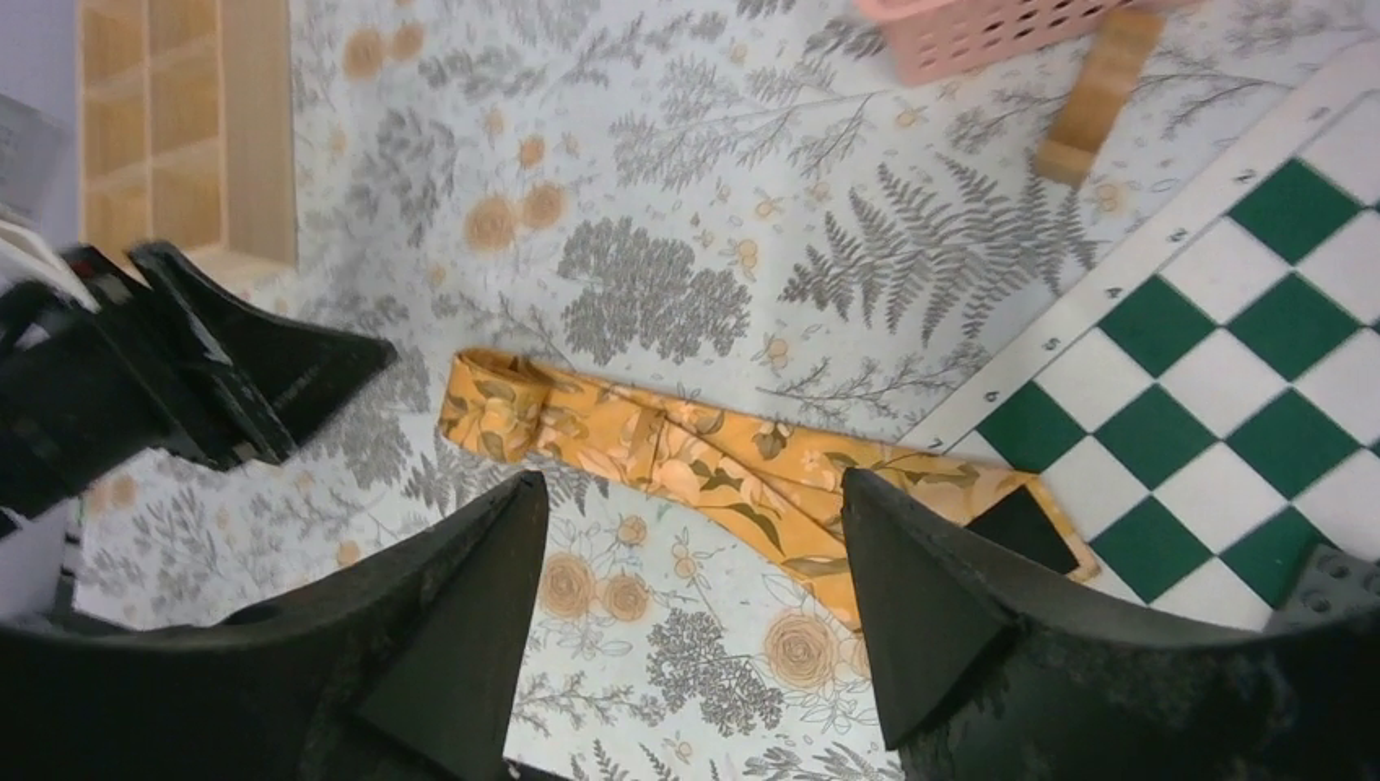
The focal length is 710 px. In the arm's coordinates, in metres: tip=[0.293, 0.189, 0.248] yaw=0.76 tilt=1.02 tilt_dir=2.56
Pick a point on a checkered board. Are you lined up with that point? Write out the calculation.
Checkered board: at (1180, 394)
Going straight down, the gripper lands at: (857, 474)
Error right in the image ≈ 0.149 m
Error up in the image ≈ 0.036 m
Image right, in the arm's axes = (cos(yaw), sin(yaw)) = (cos(0.76), sin(0.76)) = (0.725, 0.689)
Image up, in the arm's axes = (-sin(yaw), cos(yaw)) = (-0.689, 0.725)
Move = error right · image right + error up · image up = 0.149 · (0.725, 0.689) + 0.036 · (-0.689, 0.725) = (0.083, 0.129) m
Target = tip + move = (0.293, 0.189) + (0.083, 0.129) = (0.376, 0.318) m
Length of the move = √(0.083² + 0.129²) = 0.153 m
Lined up (within 0.02 m)? 0.153 ≥ 0.02, so no
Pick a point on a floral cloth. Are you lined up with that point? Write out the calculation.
Floral cloth: at (744, 467)
Going straight down, the gripper lands at: (857, 474)
Error right in the image ≈ -0.061 m
Error up in the image ≈ 0.004 m
Image right, in the arm's axes = (cos(yaw), sin(yaw)) = (cos(0.76), sin(0.76)) = (0.725, 0.689)
Image up, in the arm's axes = (-sin(yaw), cos(yaw)) = (-0.689, 0.725)
Move = error right · image right + error up · image up = -0.061 · (0.725, 0.689) + 0.004 · (-0.689, 0.725) = (-0.047, -0.039) m
Target = tip + move = (0.293, 0.189) + (-0.047, -0.039) = (0.246, 0.150) m
Length of the move = √((-0.047)² + (-0.039)²) = 0.061 m
Lined up (within 0.02 m)? 0.061 ≥ 0.02, so no
